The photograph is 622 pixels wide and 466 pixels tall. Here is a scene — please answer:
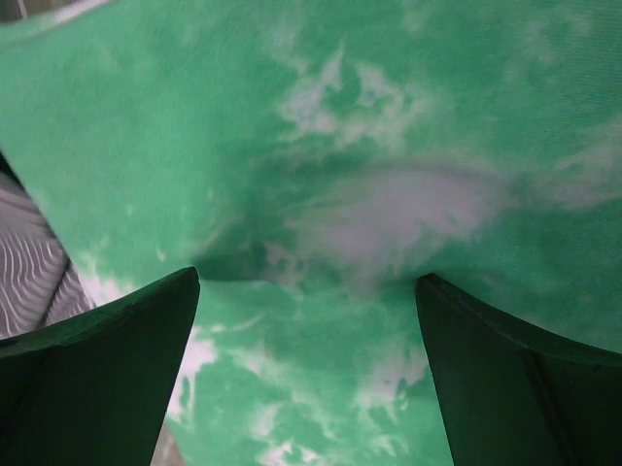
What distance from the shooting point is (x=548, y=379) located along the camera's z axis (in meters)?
0.063

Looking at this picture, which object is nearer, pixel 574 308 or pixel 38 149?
pixel 574 308

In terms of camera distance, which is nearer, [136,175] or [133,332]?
[133,332]

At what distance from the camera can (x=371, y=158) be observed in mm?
122

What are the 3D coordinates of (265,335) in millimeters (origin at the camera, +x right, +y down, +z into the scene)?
(-22, 44, 163)

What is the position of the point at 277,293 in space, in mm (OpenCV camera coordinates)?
(-16, 25, 152)

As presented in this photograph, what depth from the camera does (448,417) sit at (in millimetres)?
112

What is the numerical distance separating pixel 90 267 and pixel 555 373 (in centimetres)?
17.5

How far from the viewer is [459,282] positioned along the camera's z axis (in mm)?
132

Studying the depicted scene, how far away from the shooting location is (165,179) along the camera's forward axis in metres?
0.139

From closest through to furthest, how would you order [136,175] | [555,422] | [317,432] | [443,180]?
[555,422] < [443,180] < [136,175] < [317,432]

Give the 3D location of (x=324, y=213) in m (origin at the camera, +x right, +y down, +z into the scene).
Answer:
(0.002, -0.006, 0.134)

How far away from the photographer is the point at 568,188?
0.366 ft

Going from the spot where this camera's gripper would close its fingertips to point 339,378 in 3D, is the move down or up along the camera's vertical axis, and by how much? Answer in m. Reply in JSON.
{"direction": "down", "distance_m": 0.044}

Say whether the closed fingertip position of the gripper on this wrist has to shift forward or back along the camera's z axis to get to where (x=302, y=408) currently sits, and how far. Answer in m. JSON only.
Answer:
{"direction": "forward", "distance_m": 0.026}

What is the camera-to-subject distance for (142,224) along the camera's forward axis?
0.150m

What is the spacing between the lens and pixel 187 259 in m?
0.150

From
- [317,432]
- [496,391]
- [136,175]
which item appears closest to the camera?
[496,391]

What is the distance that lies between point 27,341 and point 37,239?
0.124m

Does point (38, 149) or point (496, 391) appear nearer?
point (496, 391)

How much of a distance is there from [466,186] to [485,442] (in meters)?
0.070

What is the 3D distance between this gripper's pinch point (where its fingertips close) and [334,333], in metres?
0.026

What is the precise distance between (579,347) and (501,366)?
0.015 metres

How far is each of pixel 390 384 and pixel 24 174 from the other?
0.171 metres

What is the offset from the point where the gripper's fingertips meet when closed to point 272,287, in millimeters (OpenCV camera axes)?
(-13, 4, 3)

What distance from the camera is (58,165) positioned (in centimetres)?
14.7

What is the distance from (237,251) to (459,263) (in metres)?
0.080
